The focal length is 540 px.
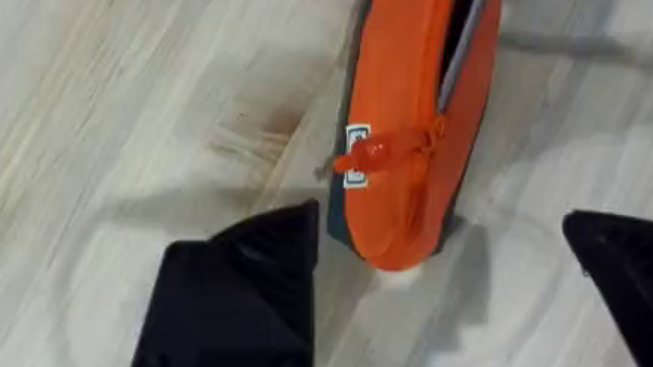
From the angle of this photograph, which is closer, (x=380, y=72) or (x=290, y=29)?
(x=380, y=72)

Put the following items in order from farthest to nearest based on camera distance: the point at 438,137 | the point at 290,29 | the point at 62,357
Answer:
1. the point at 290,29
2. the point at 62,357
3. the point at 438,137

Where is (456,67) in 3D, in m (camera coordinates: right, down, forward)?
(0.065, -0.058, 0.274)

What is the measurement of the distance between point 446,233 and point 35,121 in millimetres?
275

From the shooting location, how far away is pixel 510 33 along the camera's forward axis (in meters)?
0.388

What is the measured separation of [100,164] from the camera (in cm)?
34.5

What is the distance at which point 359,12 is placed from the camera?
375mm

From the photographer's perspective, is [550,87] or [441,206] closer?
[441,206]

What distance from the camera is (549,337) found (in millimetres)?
369

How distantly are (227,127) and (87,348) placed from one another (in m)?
0.163

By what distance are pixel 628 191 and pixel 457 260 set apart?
0.441ft

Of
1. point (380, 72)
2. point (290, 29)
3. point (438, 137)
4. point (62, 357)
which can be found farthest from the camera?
point (290, 29)

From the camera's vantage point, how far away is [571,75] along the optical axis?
390 mm

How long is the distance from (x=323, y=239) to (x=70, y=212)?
160 mm

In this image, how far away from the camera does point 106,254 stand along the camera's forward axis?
0.340m

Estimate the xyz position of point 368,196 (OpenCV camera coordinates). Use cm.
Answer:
(2.3, 0.7, 30.1)

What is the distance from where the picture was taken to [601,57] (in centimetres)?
39.4

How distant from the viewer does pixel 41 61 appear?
347mm

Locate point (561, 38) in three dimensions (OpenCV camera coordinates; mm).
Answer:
(168, -104, 392)

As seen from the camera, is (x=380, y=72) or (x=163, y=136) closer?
(x=380, y=72)

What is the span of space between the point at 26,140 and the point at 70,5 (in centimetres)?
9.3

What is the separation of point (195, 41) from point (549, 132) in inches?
9.88

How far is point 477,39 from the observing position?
0.942 ft
